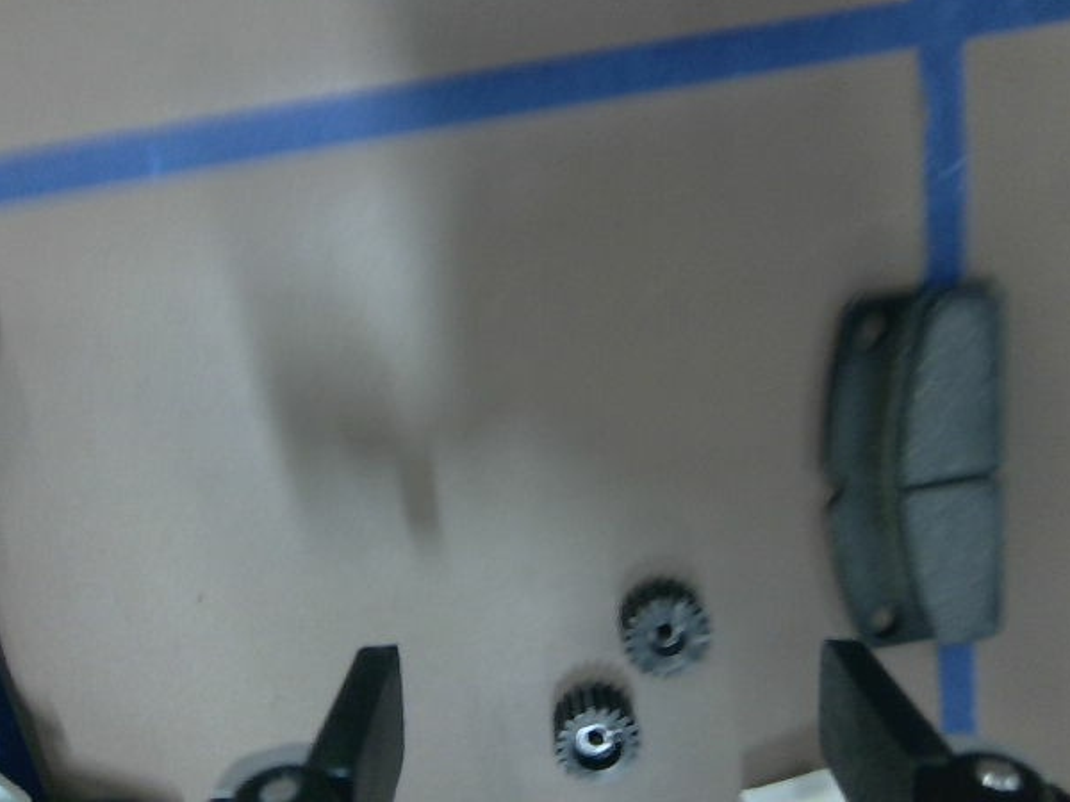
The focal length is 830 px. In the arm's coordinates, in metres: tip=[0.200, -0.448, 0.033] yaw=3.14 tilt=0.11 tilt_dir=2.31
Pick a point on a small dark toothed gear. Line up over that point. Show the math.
Small dark toothed gear: at (664, 619)
Where the gripper would land: (580, 572)
Gap right in the picture ≈ 0.019 m
Gap up in the picture ≈ -0.009 m
Picture right, in the arm's axes = (cos(yaw), sin(yaw)) = (cos(3.14), sin(3.14)) = (-1.000, 0.002)
Picture up, in the arm's axes = (-sin(yaw), cos(yaw)) = (-0.002, -1.000)
Move = gap right × picture right + gap up × picture up = 0.019 × (-1.000, 0.002) + (-0.009) × (-0.002, -1.000) = (-0.019, 0.009) m
Target = tip + move = (0.200, -0.448) + (-0.019, 0.009) = (0.181, -0.439) m
Distance to move = √((-0.019)² + 0.009²) = 0.021 m
Already lined up (within 0.02 m)? 0.021 ≥ 0.02, so no
